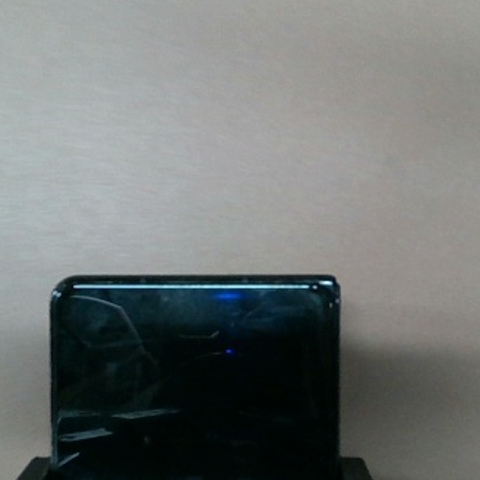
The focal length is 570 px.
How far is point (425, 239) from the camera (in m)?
0.180
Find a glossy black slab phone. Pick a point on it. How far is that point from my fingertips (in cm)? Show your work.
Where the fingertips would meet: pixel (197, 479), depth ≈ 16.4 cm
Glossy black slab phone: pixel (196, 382), depth ≈ 13.4 cm
Ahead = object depth − fingertip depth = 13.4 − 16.4 = -3.0 cm
Right of the fingertips ≈ 0.2 cm
Down from the fingertips ≈ -3.5 cm
Straight-line distance = √(ahead² + right² + down²) = √((-3.0)² + 0.2² + (-3.5)²) = 4.6 cm
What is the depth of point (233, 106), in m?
0.175
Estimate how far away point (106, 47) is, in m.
0.171
